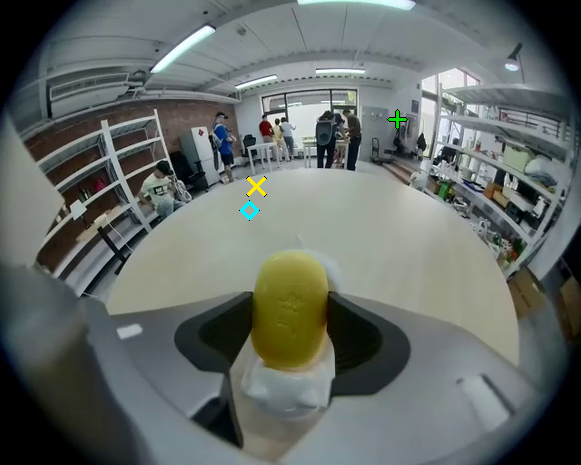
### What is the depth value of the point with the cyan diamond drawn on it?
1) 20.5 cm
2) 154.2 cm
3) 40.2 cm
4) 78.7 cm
3

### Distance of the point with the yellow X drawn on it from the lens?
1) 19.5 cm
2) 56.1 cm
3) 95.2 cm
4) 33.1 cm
2

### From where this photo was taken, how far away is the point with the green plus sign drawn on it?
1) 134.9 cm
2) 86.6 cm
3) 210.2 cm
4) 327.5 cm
4

